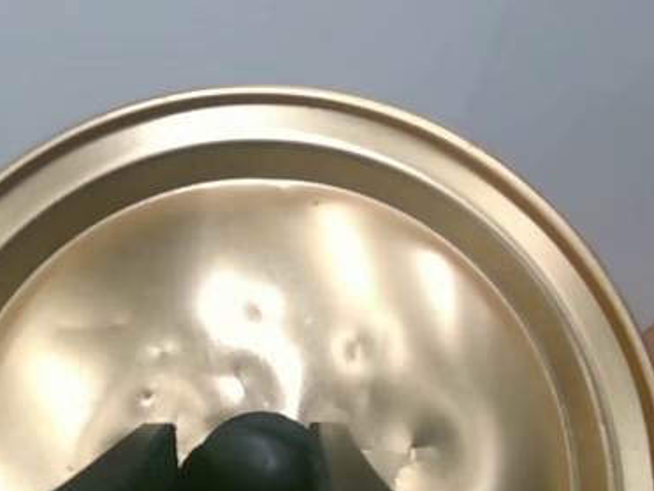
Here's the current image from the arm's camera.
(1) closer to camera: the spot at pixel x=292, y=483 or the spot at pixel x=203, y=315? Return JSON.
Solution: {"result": "spot at pixel x=292, y=483"}
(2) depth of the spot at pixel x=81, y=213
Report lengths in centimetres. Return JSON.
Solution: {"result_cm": 15.1}
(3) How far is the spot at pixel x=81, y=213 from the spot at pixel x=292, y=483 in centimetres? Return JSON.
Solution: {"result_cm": 7.7}
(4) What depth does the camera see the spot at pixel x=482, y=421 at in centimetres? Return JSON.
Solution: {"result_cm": 14.3}
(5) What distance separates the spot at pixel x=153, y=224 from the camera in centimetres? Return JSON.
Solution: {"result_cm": 15.4}
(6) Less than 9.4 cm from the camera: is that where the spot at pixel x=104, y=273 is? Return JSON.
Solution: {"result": false}
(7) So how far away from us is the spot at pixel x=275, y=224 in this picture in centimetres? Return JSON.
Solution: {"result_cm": 15.4}
